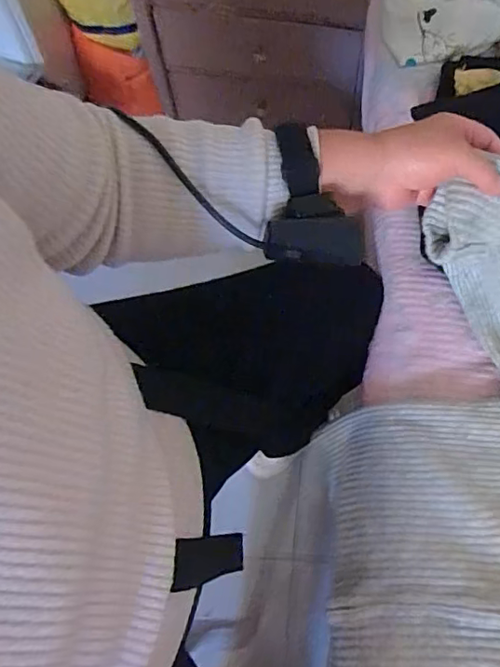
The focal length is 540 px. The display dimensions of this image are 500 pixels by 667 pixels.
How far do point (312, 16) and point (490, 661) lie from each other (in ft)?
3.141

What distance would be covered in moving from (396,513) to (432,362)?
16.1 centimetres

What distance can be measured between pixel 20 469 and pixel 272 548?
2.346ft

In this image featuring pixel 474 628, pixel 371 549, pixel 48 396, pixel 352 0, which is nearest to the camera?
pixel 48 396

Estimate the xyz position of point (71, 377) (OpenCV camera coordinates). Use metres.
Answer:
(-0.087, 0.021, 0.301)

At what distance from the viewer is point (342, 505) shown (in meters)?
0.539

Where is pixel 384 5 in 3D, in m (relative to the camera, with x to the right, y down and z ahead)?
(0.215, -0.509, 0.773)

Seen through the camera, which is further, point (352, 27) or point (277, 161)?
point (352, 27)

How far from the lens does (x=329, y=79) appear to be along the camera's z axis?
1.016 m

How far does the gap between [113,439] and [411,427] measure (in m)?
0.313

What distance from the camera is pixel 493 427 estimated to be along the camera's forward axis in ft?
1.678

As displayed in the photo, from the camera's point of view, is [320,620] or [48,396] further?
[320,620]

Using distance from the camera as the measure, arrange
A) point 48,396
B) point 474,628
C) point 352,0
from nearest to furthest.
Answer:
1. point 48,396
2. point 474,628
3. point 352,0

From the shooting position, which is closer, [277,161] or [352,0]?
[277,161]

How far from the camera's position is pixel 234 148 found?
1.229 feet

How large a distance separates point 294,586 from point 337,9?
38.37 inches

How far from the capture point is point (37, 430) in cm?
29.6

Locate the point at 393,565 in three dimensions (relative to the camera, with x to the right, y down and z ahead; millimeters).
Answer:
(137, 208, 483)

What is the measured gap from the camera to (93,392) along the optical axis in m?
0.315

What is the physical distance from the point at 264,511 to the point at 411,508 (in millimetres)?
476

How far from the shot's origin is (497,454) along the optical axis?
0.501 metres

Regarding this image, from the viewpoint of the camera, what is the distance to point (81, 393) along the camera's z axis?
12.16 inches

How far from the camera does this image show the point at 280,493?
3.083 feet
